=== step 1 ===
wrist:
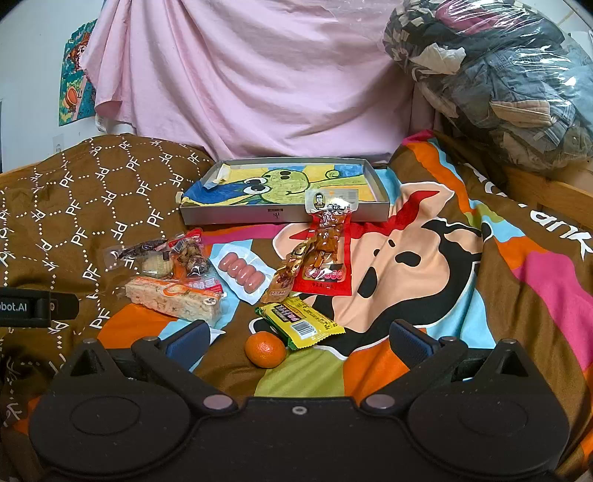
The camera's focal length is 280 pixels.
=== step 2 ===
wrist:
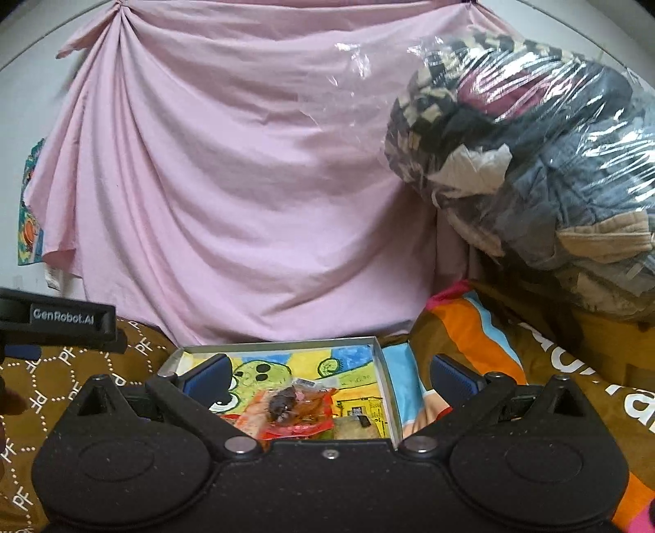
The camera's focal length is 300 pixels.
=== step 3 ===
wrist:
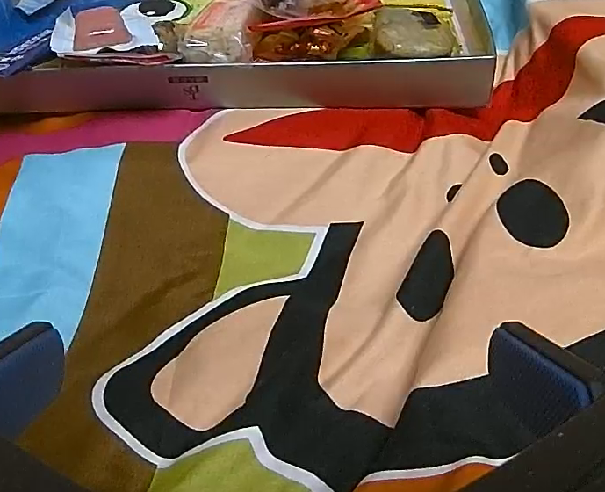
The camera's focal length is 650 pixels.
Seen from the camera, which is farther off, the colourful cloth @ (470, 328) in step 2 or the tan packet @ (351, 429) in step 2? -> the colourful cloth
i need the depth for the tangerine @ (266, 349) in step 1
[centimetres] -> roughly 23.4 cm
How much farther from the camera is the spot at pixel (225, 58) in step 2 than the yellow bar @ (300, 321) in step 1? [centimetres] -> 22.4 cm
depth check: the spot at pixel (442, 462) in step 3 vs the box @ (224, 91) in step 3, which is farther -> the box @ (224, 91) in step 3
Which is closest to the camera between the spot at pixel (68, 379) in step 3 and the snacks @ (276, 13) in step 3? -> the spot at pixel (68, 379) in step 3
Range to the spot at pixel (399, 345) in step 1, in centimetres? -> roughly 10.8 cm
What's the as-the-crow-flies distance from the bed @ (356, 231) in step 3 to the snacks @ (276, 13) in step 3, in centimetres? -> roughly 14.6 cm
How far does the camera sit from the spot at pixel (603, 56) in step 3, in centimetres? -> roughly 34.7 cm
